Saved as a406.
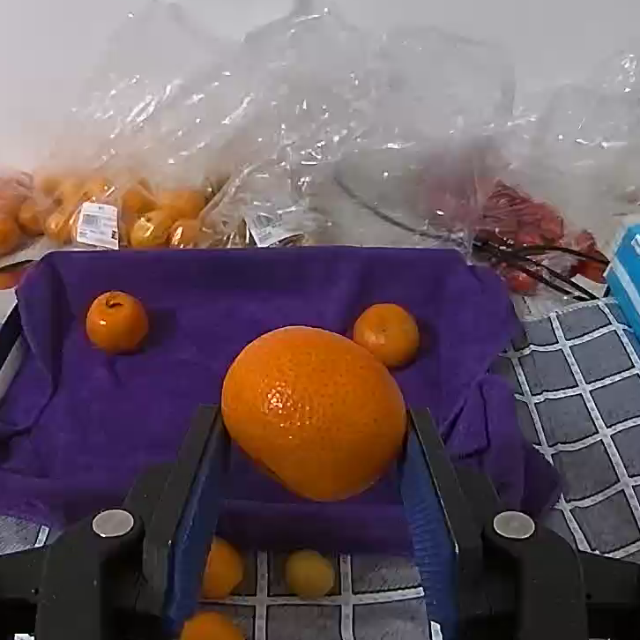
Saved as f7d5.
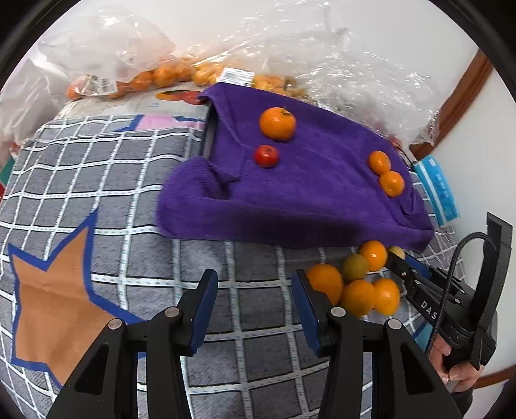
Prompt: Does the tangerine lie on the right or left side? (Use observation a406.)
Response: left

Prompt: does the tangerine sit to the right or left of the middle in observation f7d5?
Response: right

